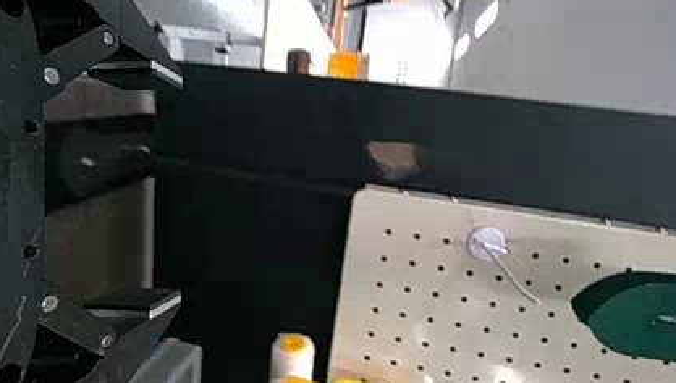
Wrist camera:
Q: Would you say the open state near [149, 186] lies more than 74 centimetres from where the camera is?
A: no
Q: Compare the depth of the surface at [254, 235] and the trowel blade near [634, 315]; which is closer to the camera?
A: the trowel blade near [634, 315]
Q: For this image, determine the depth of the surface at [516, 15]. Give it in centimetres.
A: ~335.3 centimetres
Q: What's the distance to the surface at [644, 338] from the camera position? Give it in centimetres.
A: ~26.3 centimetres
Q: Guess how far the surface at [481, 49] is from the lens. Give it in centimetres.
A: ~409.6 centimetres
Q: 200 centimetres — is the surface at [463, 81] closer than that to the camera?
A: no
